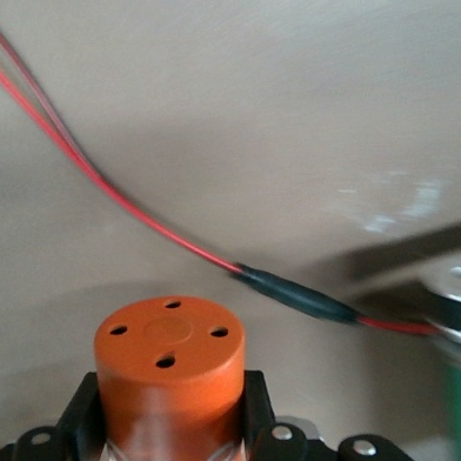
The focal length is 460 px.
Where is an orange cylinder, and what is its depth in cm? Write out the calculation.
Position in the image: (169, 353)
Edges: (101, 398), (239, 398)
Span in pixels = 239 - 101 = 138 px
Physical span: about 4.0 cm
Distance from the camera = focal length * physical span / span in pixels = 460 * 4.0 / 138 = 13.3 cm
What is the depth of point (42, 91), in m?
0.166
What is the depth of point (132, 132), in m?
0.173
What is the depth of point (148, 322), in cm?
14.1
